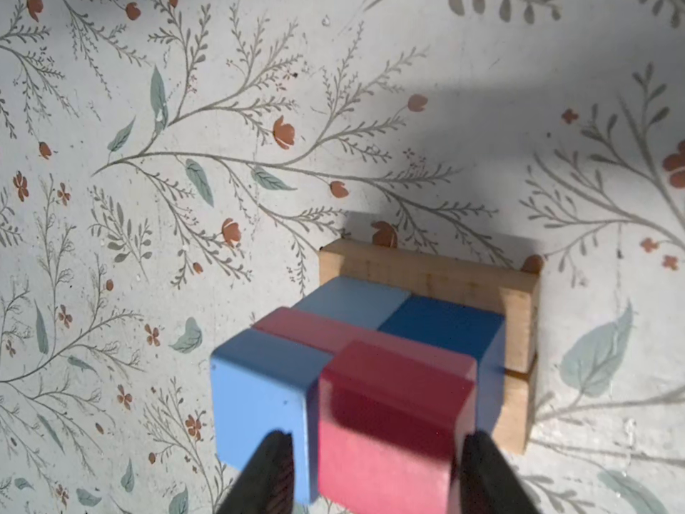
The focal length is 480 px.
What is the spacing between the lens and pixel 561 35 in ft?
0.408

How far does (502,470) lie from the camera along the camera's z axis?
0.276ft

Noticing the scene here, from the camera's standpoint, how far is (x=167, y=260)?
0.816ft

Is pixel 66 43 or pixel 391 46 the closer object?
pixel 391 46

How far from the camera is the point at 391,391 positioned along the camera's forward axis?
10.0 cm

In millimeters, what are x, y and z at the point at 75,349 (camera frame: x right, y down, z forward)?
(-163, 50, 322)

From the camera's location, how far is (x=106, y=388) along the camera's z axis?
312 mm

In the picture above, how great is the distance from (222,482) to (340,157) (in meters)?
0.181

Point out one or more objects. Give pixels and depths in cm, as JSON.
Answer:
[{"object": "red cube", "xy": [389, 403], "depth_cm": 9.9}]

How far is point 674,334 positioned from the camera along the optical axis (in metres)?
0.133

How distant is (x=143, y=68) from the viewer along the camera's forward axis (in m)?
0.221

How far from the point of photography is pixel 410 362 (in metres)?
0.109

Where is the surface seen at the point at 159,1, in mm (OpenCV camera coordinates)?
(-80, -106, 204)

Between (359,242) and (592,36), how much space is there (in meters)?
0.100

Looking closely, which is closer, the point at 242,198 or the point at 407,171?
the point at 407,171

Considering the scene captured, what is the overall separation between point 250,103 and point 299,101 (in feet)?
0.081

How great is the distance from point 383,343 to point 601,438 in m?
0.083

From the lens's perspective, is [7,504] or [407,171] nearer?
[407,171]
